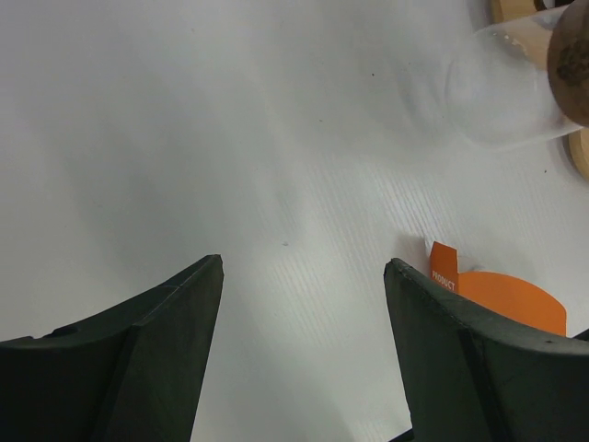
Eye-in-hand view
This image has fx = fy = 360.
camera depth of the spot at (294, 38): 28.8cm
larger camera distance the spot at (167, 194) or the spot at (527, 401): The spot at (167, 194)
Distance (the spot at (167, 194), the spot at (151, 151)): 3.6cm
